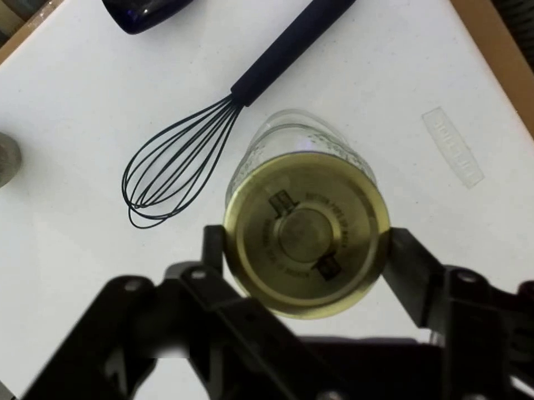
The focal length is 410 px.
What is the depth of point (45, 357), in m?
0.48
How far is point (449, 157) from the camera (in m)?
0.35
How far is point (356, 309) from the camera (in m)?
0.41
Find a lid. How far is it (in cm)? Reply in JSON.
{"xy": [306, 218], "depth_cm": 15.4}
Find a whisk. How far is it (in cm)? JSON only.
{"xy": [170, 167], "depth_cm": 38.6}
